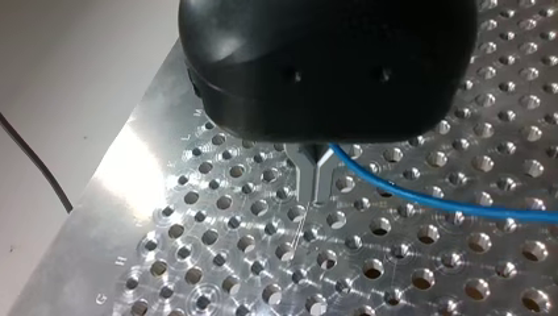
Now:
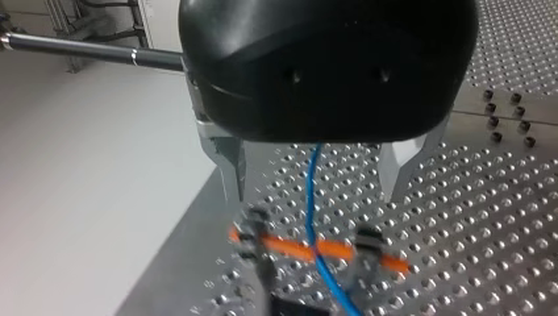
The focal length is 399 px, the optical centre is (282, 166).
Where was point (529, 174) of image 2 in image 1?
out of view
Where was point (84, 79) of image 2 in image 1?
out of view
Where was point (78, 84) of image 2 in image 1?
out of view
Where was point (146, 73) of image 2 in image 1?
out of view
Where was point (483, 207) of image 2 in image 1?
out of view
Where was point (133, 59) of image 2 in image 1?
out of view
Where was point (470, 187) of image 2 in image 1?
out of view
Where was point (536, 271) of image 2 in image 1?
out of view
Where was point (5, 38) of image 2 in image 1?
out of view
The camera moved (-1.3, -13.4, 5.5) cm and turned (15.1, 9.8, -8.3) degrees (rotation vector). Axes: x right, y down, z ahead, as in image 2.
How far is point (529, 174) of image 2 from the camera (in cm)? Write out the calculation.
Match in image 1: out of view, so can't triangulate
Estimated depth ~ 36.1 cm
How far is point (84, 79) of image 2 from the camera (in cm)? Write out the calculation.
Match in image 1: out of view, so can't triangulate
Estimated depth ~ 202.5 cm
